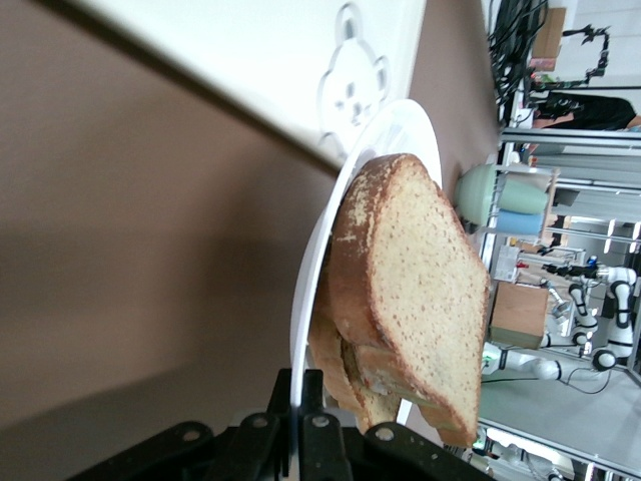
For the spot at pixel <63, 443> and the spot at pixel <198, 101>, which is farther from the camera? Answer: The more distant is the spot at pixel <198, 101>.
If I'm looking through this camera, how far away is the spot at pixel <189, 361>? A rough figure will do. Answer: Looks like 18 cm.
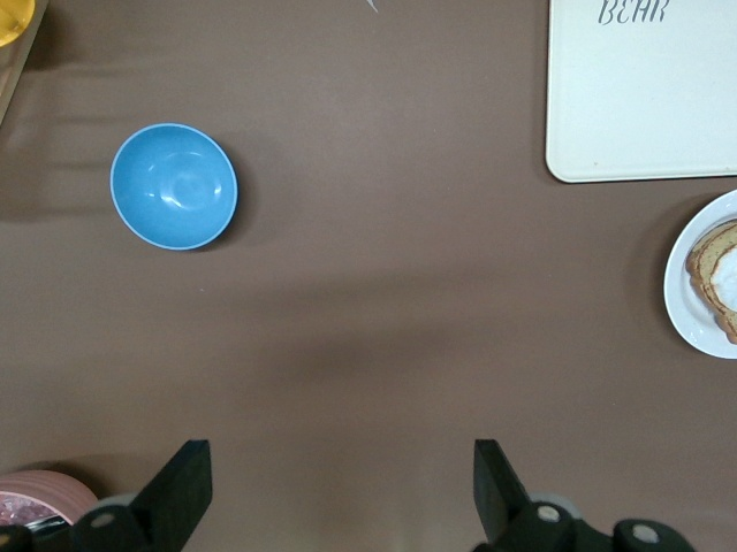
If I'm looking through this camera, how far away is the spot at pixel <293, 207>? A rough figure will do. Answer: Looks like 54 cm.
